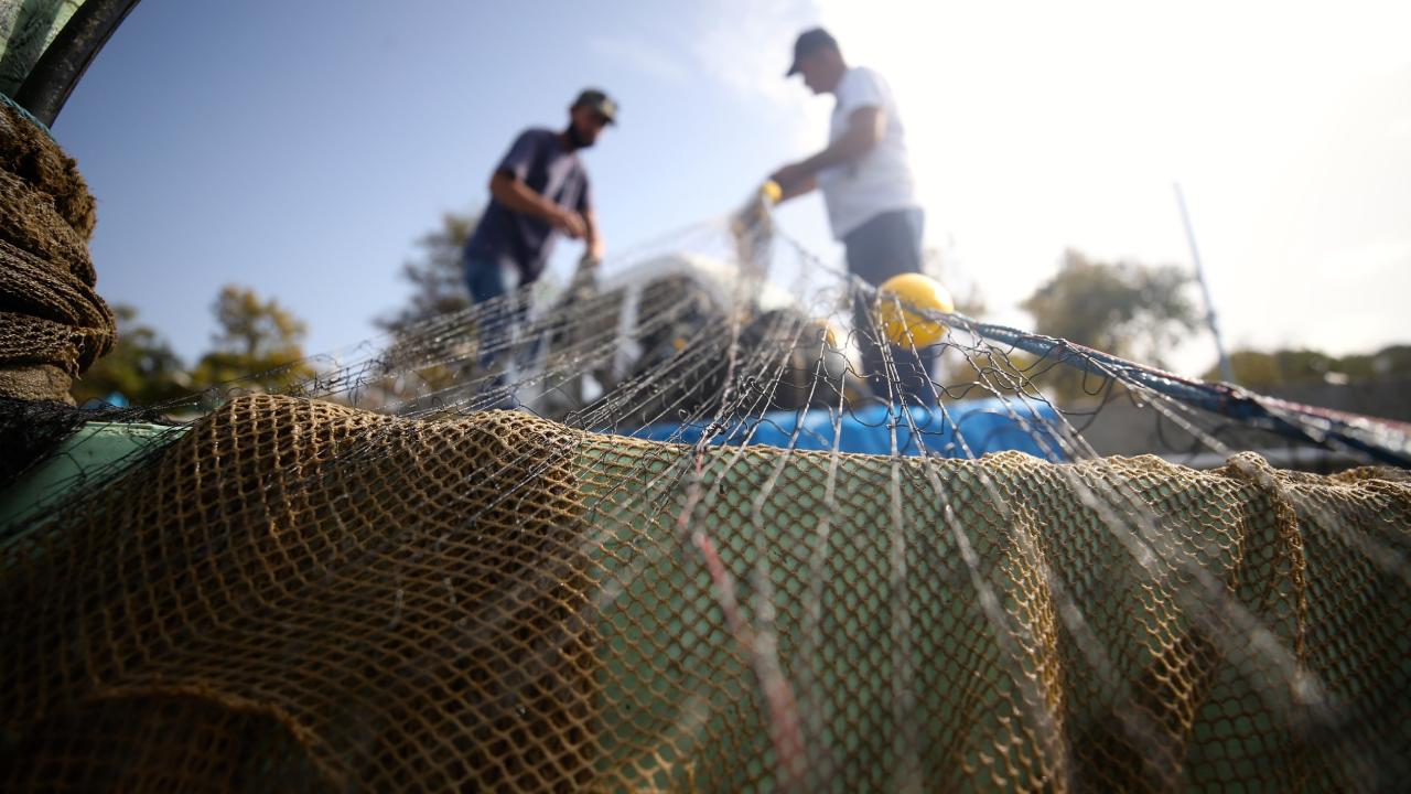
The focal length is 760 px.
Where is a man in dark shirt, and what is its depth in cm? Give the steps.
Location: (534, 222)
Endpoints: (480, 363), (588, 89)
Size in pixels = √((588 − 480)² + (363 − 89)²) = 295 px
Real size ≈ 141.6 cm
Distance from the camera = focal length × real size ÷ size in pixels = 760 × 141.6 ÷ 295 = 364.8 cm
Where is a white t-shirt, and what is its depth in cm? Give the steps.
Location: (871, 169)
Endpoints: (861, 225), (870, 70)
Size in pixels = √((870 − 861)² + (225 − 70)²) = 155 px
Real size ≈ 64.0 cm
Distance from the camera = focal length × real size ÷ size in pixels = 760 × 64.0 ÷ 155 = 313.8 cm
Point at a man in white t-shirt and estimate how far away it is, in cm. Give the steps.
Location: (864, 199)
Endpoints: (827, 31), (908, 398)
Size in pixels = √((908 − 827)² + (398 − 31)²) = 376 px
Real size ≈ 153.3 cm
Distance from the camera = focal length × real size ÷ size in pixels = 760 × 153.3 ÷ 376 = 309.9 cm
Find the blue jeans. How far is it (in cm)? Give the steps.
Location: (875, 267)
Endpoints: (881, 215), (900, 400)
Size in pixels = √((900 − 881)² + (400 − 215)²) = 186 px
Real size ≈ 73.8 cm
Distance from the camera = focal length × real size ÷ size in pixels = 760 × 73.8 ÷ 186 = 301.5 cm
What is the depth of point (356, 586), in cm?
131.2
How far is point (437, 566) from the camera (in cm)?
133.6
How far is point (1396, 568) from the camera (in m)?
1.614
